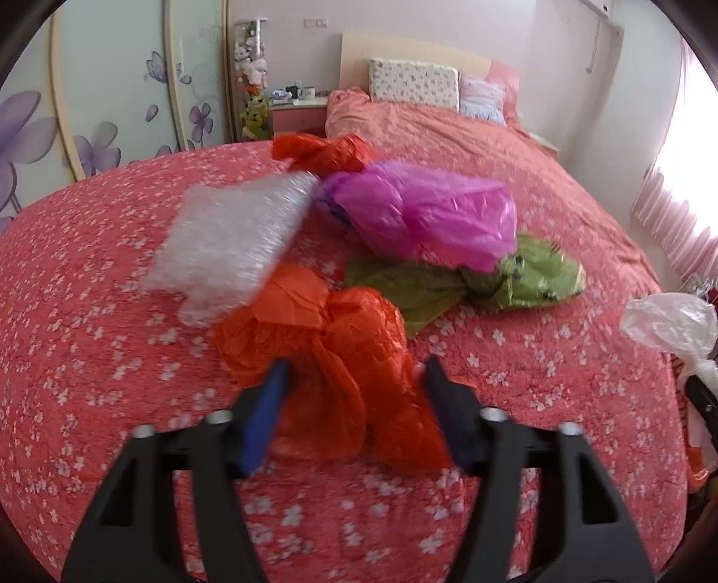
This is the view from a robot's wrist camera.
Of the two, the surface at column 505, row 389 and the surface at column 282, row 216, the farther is the surface at column 282, row 216.
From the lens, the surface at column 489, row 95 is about 1.594 m away.
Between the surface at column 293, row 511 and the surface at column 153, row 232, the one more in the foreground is the surface at column 293, row 511.
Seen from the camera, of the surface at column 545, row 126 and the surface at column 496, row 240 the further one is the surface at column 545, row 126.
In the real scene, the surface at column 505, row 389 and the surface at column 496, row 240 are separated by 0.083 m, point to point.
